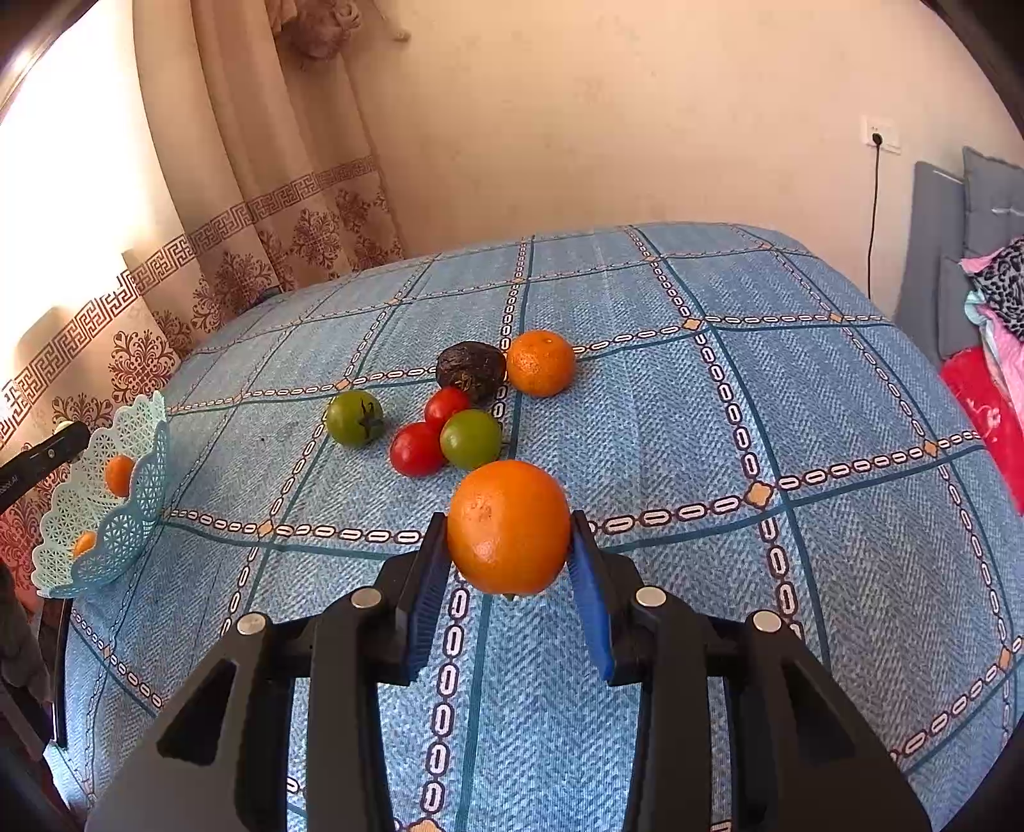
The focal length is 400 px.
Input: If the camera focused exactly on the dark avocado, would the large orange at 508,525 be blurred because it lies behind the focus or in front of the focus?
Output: In front of the focus
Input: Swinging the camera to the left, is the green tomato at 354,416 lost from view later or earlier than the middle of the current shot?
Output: Later
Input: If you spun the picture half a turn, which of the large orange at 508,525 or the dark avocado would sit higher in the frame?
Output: The large orange
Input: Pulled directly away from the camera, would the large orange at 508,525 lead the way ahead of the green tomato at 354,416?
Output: No
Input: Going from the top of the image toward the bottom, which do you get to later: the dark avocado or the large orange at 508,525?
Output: The large orange
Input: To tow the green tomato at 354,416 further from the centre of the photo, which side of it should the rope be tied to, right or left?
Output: Left
